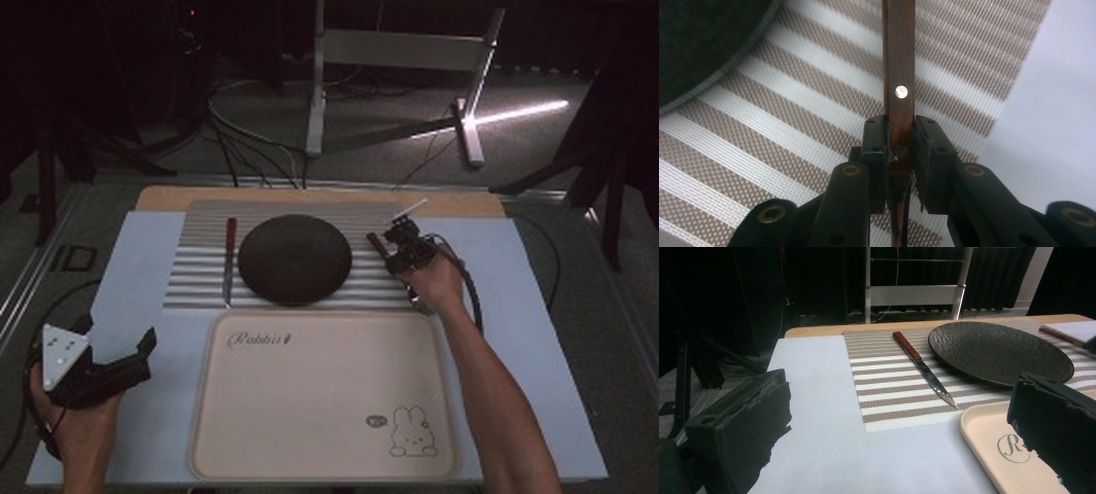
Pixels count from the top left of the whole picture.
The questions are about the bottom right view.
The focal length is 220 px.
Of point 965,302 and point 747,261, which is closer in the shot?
point 747,261

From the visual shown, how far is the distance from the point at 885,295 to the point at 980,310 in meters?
1.29

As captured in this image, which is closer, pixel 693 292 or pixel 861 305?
pixel 693 292

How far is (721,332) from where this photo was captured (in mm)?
1244

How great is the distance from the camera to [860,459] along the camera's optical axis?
206 mm

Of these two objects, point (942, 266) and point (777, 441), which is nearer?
point (777, 441)

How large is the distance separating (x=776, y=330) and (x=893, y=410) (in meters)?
1.34

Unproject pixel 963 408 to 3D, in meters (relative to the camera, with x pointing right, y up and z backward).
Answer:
(0.103, -0.044, -0.267)

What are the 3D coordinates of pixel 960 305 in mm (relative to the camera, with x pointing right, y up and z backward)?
(675, 538, -1821)

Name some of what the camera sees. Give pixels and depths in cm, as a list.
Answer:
- knife (923, 367): 33.0 cm

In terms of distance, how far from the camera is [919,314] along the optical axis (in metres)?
2.29

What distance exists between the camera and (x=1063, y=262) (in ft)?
4.12

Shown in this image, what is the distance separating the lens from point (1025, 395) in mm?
81

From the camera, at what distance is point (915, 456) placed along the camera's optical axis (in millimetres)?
211

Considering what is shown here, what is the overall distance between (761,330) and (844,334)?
1.11 metres

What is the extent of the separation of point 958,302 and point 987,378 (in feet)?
5.61

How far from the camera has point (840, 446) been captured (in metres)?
0.22

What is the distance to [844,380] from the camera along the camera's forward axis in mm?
307
